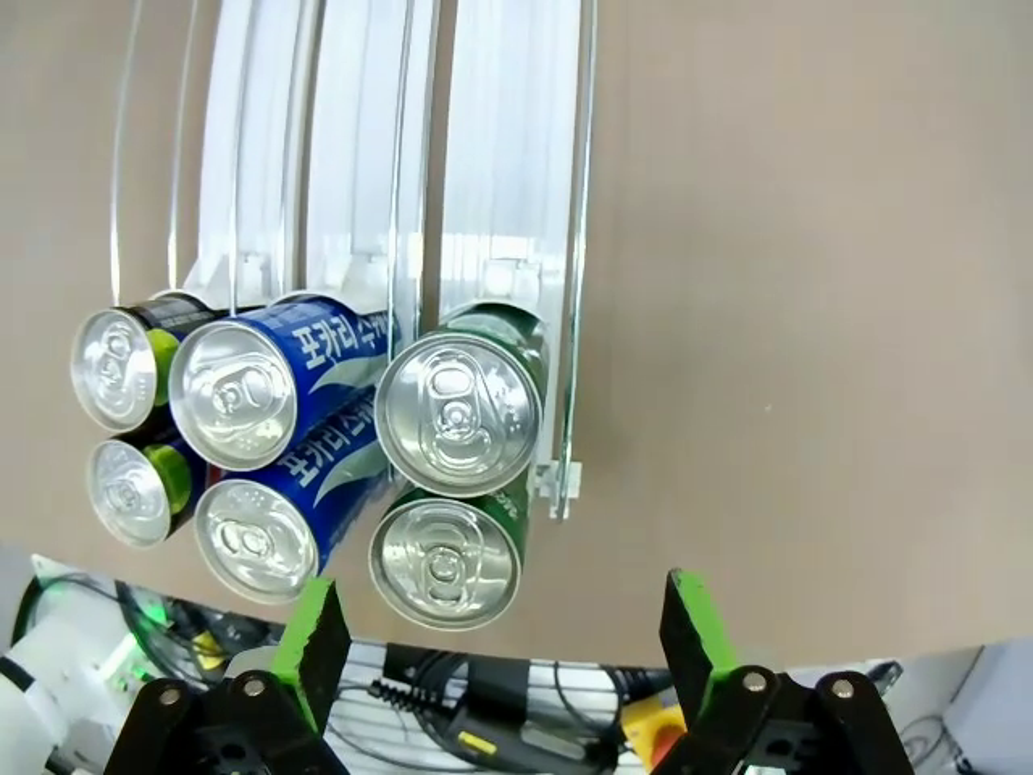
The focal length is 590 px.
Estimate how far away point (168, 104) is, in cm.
28.4
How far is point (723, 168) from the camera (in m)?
0.28
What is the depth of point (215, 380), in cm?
17.7
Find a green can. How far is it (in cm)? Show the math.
Pixel: (446, 556)
Opposite edges: (370, 566), (525, 550)
Apparent size = √((525 − 370)² + (566 − 550)²) = 156 px
Actual size ≈ 5.3 cm
Depth = focal length × actual size / apparent size = 590 × 5.3 / 156 = 20.0 cm
